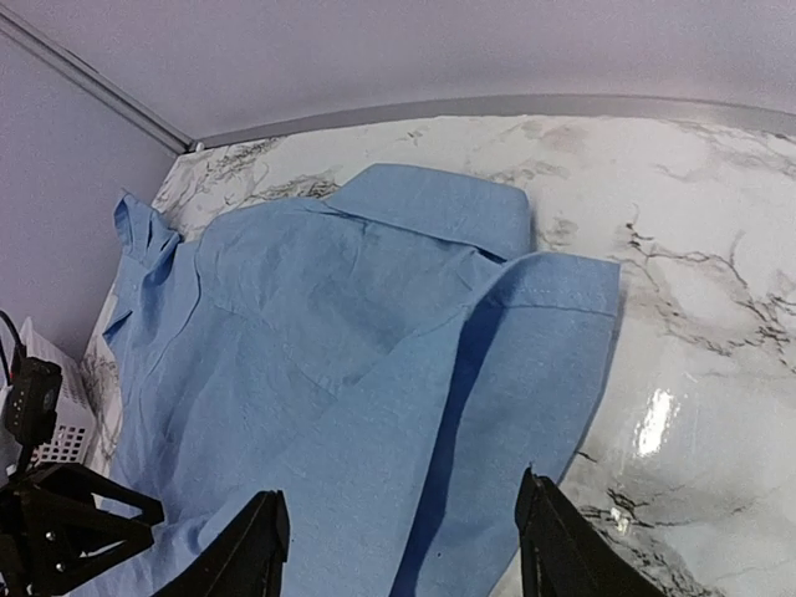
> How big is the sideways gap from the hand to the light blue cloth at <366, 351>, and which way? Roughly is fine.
Left: 1 cm.
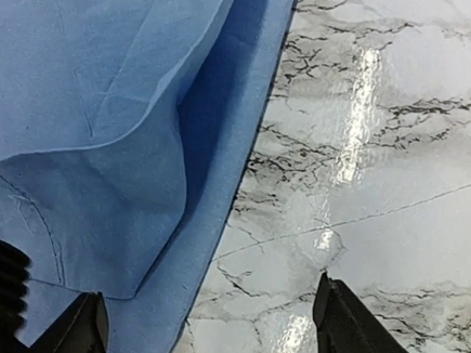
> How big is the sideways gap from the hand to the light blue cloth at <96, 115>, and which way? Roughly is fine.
Left: 7 cm.
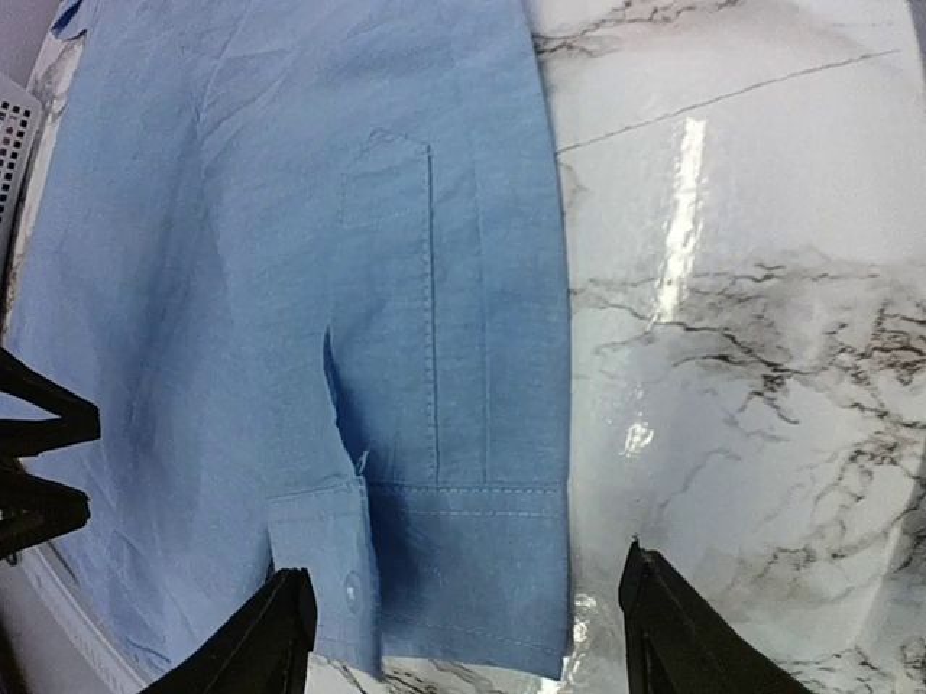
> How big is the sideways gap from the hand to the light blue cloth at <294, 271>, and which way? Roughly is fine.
Left: 5 cm.
